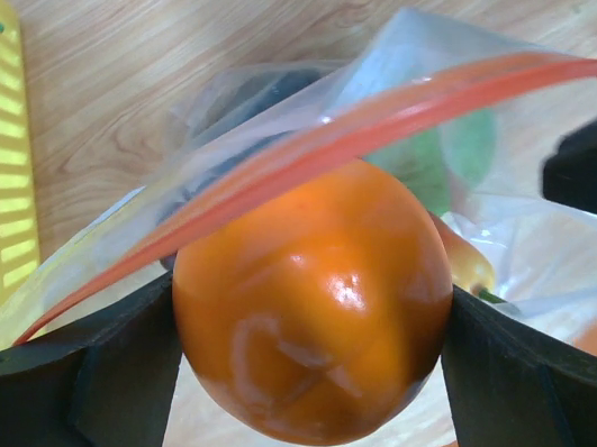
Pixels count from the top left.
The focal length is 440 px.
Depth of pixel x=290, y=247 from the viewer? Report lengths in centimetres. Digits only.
10.1
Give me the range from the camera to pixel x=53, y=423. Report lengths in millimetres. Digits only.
72
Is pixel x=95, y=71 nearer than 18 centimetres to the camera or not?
No
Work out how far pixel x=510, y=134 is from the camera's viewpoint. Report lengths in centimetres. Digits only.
30.9
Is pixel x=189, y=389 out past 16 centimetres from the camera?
Yes
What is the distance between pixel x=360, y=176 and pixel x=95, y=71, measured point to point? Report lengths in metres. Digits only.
0.246
